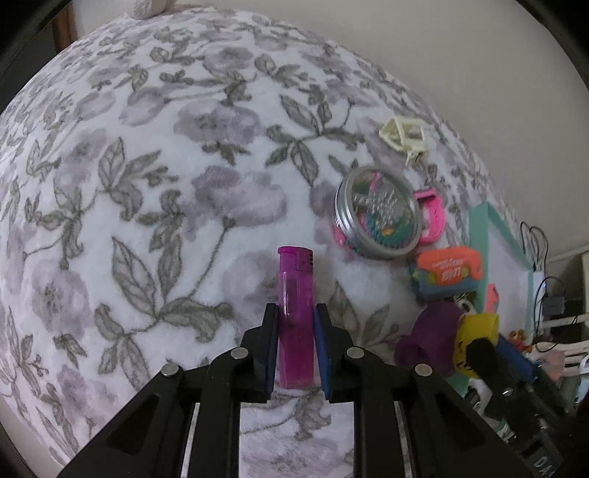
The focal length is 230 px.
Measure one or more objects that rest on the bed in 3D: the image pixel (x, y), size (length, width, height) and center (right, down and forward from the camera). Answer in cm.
1. round glitter tin: [378, 215]; [6.7, 6.5, 3.0]; [5.7, -1.7, 15.6] cm

